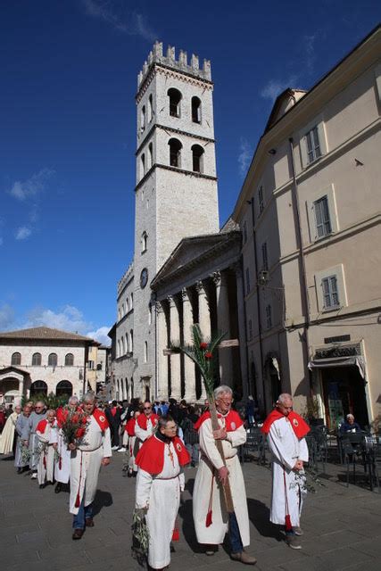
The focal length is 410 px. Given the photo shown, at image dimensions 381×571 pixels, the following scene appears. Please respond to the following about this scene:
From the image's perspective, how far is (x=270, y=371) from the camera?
19.3 meters

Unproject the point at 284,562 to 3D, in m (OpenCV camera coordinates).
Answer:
(1.04, 3.09, 4.52)

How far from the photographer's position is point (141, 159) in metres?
45.4

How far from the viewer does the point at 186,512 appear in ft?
22.2

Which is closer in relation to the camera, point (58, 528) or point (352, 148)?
point (58, 528)

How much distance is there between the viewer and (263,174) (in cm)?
1966

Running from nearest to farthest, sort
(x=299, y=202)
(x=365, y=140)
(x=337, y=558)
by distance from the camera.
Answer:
(x=337, y=558) < (x=365, y=140) < (x=299, y=202)

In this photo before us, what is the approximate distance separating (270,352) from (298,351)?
324cm

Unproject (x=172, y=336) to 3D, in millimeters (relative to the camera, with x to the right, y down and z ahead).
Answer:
(-1546, 4445, 35125)

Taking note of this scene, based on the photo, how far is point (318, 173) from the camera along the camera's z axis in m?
15.4

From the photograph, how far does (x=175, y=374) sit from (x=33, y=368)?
21.4 m

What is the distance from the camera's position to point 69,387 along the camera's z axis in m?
48.2

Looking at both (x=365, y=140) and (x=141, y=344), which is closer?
(x=365, y=140)

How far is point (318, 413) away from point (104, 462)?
1001cm

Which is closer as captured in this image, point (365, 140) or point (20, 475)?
point (20, 475)

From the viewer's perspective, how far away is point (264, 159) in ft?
63.0

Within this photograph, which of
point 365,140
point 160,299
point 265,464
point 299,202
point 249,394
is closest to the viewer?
point 265,464

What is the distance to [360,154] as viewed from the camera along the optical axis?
45.1 ft

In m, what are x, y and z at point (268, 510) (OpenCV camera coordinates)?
(1.28, 3.71, 6.67)

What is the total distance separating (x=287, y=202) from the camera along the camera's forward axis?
16.8 meters

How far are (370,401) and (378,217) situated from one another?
5.82 m

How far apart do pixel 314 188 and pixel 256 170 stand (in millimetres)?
5659

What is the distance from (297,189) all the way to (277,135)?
300 centimetres
